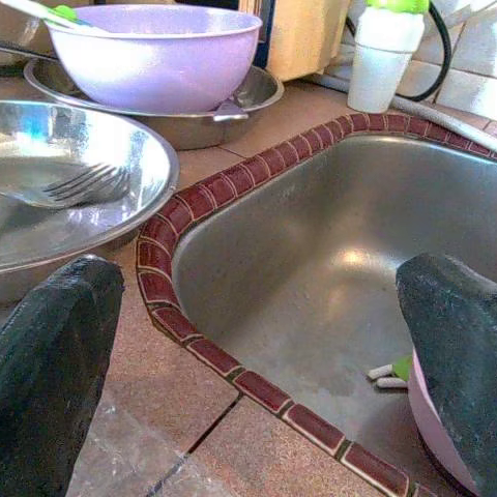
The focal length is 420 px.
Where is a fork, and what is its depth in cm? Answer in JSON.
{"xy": [69, 192], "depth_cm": 21.2}
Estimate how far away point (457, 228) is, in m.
0.363
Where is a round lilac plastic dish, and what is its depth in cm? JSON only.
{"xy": [169, 59], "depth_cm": 23.5}
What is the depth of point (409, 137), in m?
0.360
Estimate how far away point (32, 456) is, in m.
0.061
